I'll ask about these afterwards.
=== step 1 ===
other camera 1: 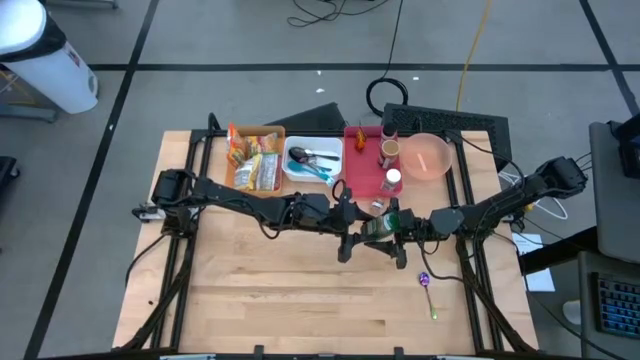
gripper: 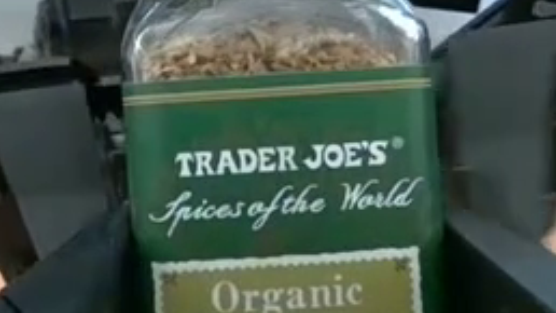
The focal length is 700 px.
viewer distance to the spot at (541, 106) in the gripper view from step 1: 131 mm
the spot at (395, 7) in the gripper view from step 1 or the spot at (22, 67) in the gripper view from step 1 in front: the spot at (395, 7) in the gripper view from step 1
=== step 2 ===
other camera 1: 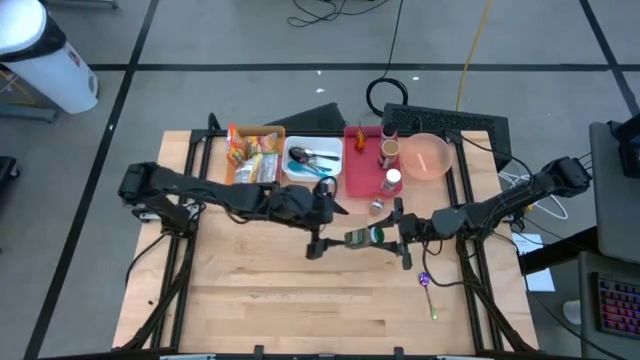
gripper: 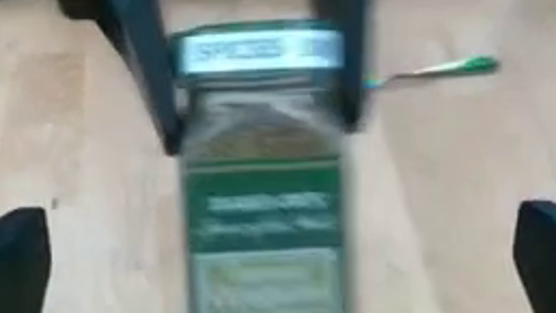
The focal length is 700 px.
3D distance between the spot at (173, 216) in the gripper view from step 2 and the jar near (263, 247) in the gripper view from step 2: 233 mm
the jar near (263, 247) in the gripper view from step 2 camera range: 166 mm
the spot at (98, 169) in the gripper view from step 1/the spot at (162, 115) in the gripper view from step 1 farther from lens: the spot at (98, 169) in the gripper view from step 1
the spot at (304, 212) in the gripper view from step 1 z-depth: 86 mm
